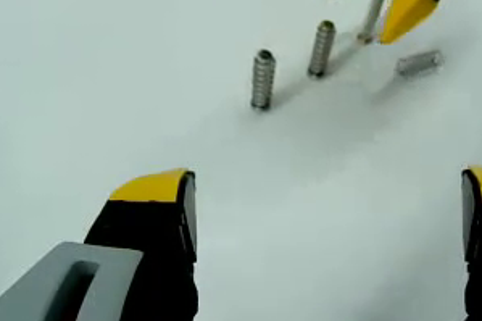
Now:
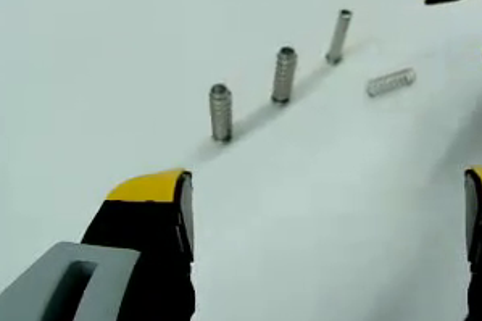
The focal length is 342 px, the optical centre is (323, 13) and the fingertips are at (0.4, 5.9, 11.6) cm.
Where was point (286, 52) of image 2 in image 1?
[326, 25]
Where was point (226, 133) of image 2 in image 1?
[265, 101]
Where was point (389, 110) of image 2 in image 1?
[417, 90]
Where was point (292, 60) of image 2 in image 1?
[331, 34]
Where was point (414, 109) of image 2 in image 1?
[441, 90]
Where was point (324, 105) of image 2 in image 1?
[358, 81]
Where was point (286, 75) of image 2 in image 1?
[324, 47]
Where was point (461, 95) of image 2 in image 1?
out of view
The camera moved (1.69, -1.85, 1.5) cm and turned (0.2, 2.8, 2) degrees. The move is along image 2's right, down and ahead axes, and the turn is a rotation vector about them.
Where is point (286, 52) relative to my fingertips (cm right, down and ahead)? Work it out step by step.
Same point in image 1: (326, 25)
Lens distortion: small
Without the rotation = (326, 25) rotated by (-0.2, -2.8, -2) degrees = (310, 26)
Parallax in y = 26 - 52 = -26 px
Pixels from centre = 26 - 13 = 13 px
Depth = (focal length * move down - pixels from centre * move ahead) / parallax = (342 * (-1.85) - 13 * 1.5) / (-26) = (-632.7 - 19.5) / (-26) = -652.2 / (-26) = 25.1 cm
Right of the camera = (x - centre x) * depth / focal length = (286 - 323) * 25.1 / 342 = -2.7 cm
Down from the camera = (y - centre y) * depth / focal length = (52 - 13) * 25.1 / 342 = 2.9 cm
Offset = (right, down, depth) - fingertips = (-2.7, 2.9, 25.1) - (0.4, 5.9, 11.6) = (-3.1, -3.0, 13.5) cm
If I closed now, would that point be between the fingertips? no
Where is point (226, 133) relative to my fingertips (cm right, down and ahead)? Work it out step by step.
Same point in image 1: (265, 101)
Lens distortion: too large to triangulate
Estimated depth ≈ 23.5 cm
Right of the camera ≈ -7.1 cm
Down from the camera ≈ 8.8 cm
Offset = (right, down, depth) - fingertips = (-7.1, 8.8, 23.5) - (0.4, 5.9, 11.6) = (-7.5, 2.9, 11.9) cm
If I closed now, would that point be between the fingertips? no
